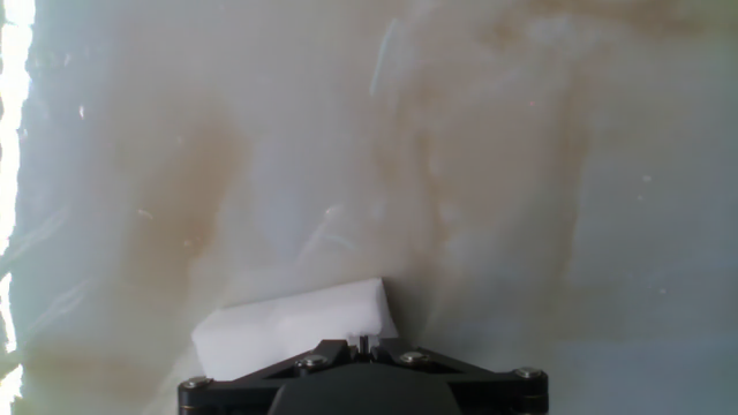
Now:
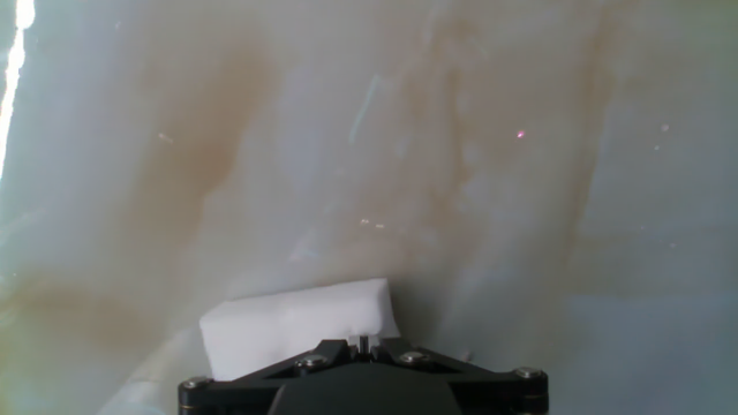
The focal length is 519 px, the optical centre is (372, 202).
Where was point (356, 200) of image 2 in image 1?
[338, 261]
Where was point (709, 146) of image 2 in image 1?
[696, 194]
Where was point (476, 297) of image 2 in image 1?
[467, 347]
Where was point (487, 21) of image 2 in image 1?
[451, 83]
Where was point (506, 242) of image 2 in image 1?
[492, 294]
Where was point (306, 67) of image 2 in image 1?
[273, 139]
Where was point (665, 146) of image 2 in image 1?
[649, 196]
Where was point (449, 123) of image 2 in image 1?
[422, 185]
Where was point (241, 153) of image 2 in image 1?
[220, 224]
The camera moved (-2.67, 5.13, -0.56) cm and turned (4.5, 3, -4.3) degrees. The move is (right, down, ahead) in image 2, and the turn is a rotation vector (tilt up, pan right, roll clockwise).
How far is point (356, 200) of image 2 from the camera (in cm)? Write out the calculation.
In image 1: (338, 261)
Lens distortion: small
Without the rotation = (338, 261) rotated by (-4.5, -3, 4.3) degrees = (304, 299)
Shift in y = 299 − 200 = 99 px
Pixels from centre = 299 − 202 = 97 px
Depth = (focal length × move down − pixels from centre × move ahead) ÷ shift = (519 × 5.13 − 97 × (-0.56)) ÷ 99 = (2662.47 − (-54.32)) ÷ 99 = 2716.79 ÷ 99 = 27.4 cm
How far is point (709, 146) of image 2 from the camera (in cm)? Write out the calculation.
In image 1: (696, 194)
Lens distortion: small
Without the rotation = (696, 194) rotated by (-4.5, -3, 4.3) degrees = (659, 257)
Shift in y = 257 − 146 = 111 px
Pixels from centre = 257 − 202 = 55 px
Depth = (focal length × move down − pixels from centre × move ahead) ÷ shift = (519 × 5.13 − 55 × (-0.56)) ÷ 111 = (2662.47 − (-30.8)) ÷ 111 = 2693.27 ÷ 111 = 24.3 cm
